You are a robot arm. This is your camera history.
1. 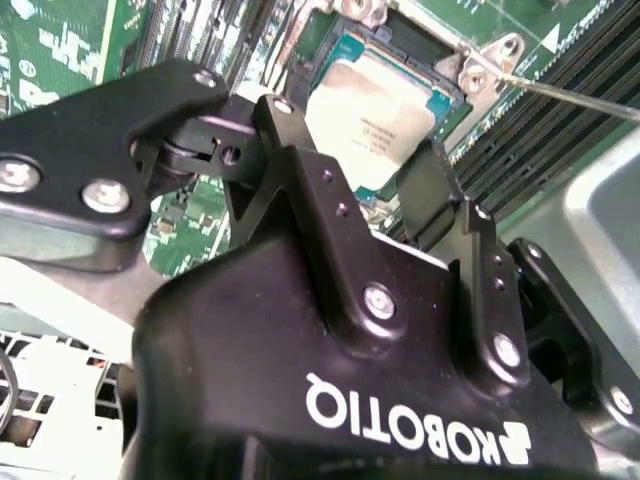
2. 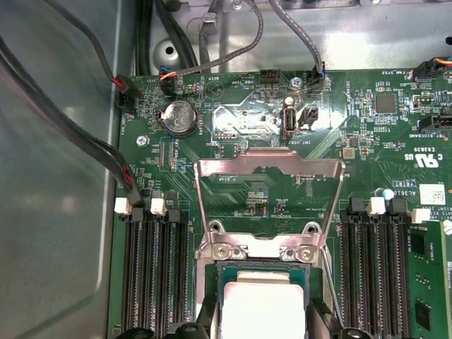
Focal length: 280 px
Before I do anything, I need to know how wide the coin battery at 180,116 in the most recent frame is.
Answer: 23 mm
